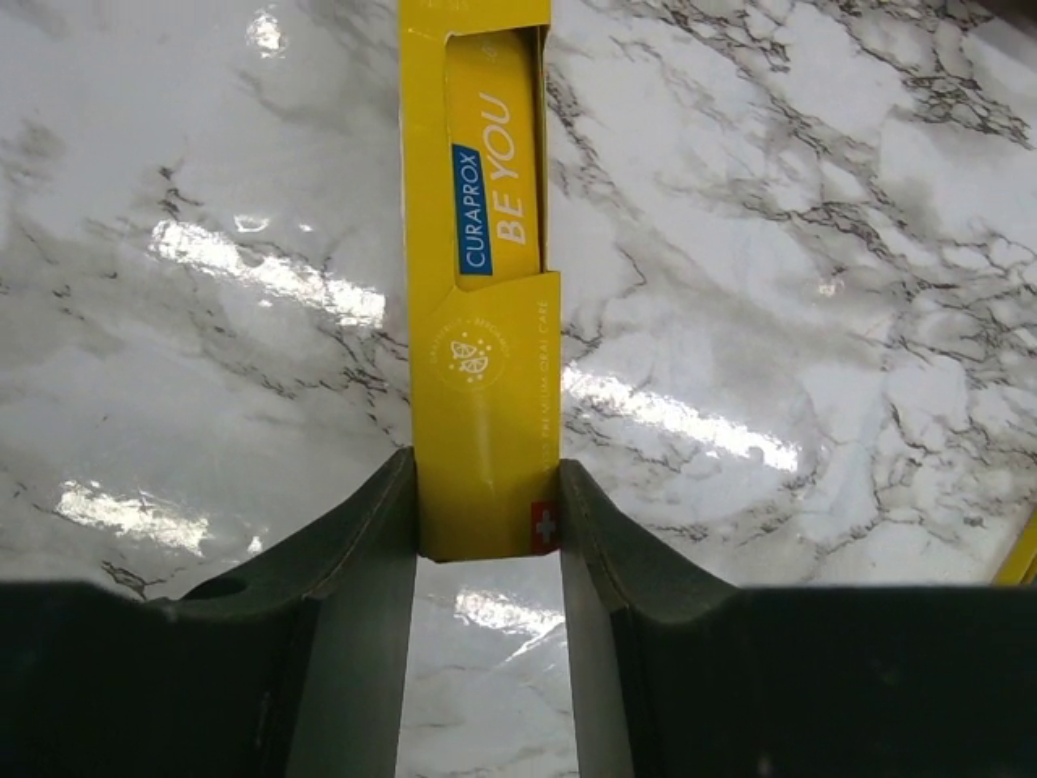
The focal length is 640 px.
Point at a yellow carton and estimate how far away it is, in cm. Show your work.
Location: (483, 292)
Edge pixels: (409, 281), (558, 275)
Span in pixels = sqrt((558 - 409)^2 + (281 - 275)^2) = 149 px
Actual span: about 3.3 cm
Depth = focal length * actual span / span in pixels = 640 * 3.3 / 149 = 14.2 cm
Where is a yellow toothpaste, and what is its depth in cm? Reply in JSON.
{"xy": [491, 65], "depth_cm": 15.1}
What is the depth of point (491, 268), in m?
0.14
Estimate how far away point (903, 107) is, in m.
0.26
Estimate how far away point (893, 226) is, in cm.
25.4
